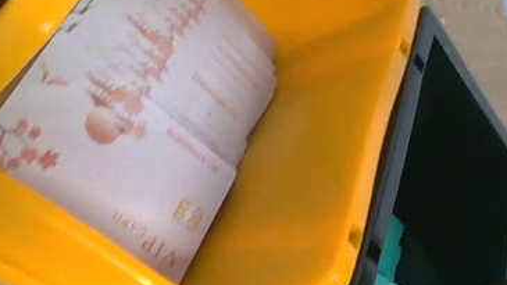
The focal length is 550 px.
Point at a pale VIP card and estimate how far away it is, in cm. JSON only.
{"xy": [107, 157], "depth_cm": 18.4}
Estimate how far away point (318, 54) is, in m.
0.25
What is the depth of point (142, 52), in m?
0.20
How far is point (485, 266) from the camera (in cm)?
27.1
